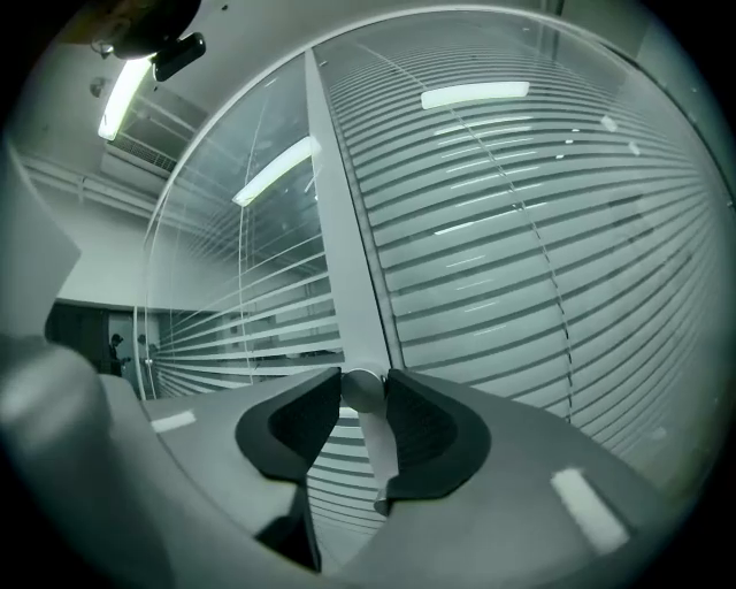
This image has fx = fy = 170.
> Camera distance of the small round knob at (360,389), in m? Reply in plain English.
The estimated depth of the small round knob at (360,389) from the camera is 0.116 metres.
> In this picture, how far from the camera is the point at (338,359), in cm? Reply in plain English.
From the lens, the point at (338,359) is about 16.3 centimetres away.
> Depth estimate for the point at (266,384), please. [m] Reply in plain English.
The point at (266,384) is at a depth of 0.077 metres.
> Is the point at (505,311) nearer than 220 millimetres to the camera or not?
Yes
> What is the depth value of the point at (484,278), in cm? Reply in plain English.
From where the picture was taken, the point at (484,278) is about 12.5 centimetres away.
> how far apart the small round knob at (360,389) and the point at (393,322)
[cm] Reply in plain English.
Between the small round knob at (360,389) and the point at (393,322), the distance is 5.9 centimetres.
